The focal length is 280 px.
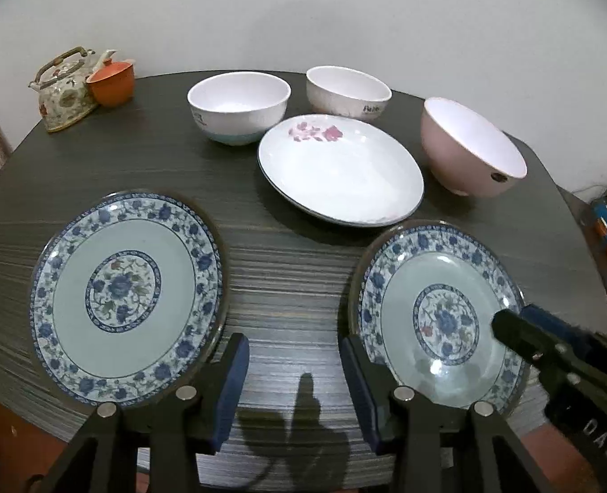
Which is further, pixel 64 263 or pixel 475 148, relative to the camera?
pixel 475 148

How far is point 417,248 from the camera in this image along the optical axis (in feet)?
0.763

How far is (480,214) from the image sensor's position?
29.2 cm

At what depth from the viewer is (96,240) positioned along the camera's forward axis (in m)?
0.197

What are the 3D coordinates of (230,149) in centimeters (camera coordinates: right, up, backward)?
(-8.1, 11.1, -29.0)

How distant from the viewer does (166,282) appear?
19.1 centimetres

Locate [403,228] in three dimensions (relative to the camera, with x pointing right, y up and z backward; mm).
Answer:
(86, 17, -229)

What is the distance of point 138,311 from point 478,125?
0.440 metres

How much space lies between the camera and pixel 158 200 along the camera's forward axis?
0.216m

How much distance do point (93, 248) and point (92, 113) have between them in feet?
1.075

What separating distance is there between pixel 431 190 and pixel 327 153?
130 millimetres

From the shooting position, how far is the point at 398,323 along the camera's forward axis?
19.7 centimetres

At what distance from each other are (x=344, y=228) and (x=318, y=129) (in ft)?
0.447

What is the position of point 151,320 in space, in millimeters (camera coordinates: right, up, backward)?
(-110, -52, -173)

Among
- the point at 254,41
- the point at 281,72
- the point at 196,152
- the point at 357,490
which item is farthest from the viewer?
the point at 281,72

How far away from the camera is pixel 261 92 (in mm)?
299

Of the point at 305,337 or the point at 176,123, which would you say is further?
the point at 176,123

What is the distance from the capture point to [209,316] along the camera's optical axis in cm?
17.1

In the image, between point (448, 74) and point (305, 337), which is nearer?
point (305, 337)

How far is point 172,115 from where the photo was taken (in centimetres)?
32.6

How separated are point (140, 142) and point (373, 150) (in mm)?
287

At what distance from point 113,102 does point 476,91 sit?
0.686 meters

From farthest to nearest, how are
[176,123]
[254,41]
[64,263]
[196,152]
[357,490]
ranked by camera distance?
[254,41] → [176,123] → [196,152] → [64,263] → [357,490]
